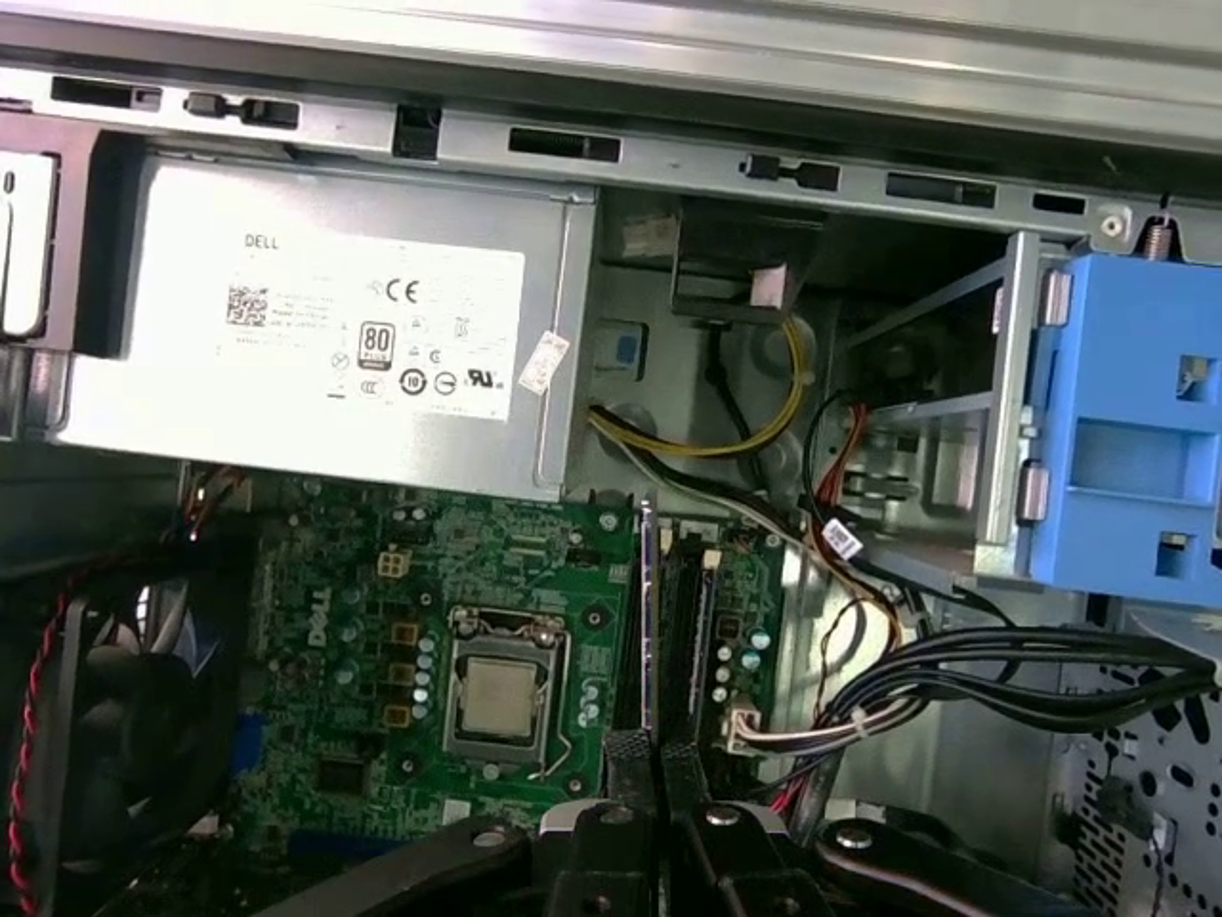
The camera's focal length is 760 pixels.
[request] Okay, and how long is the white printed label near (375, 323)?
[reply] approx. 2.9 inches
[request] In the real world, how wide is the white printed label near (375, 323)?
[reply] approx. 1.7 inches
[request] How far into the scene is the white printed label near (375, 323), counting from the camera?
[reply] approx. 7.5 inches
